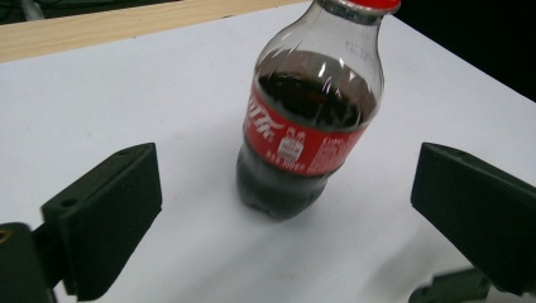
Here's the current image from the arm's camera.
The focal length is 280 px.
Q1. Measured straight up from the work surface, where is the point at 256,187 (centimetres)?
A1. 3.3

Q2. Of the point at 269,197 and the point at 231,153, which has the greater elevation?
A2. point at 269,197

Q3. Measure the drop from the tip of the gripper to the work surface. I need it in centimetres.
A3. 8.6

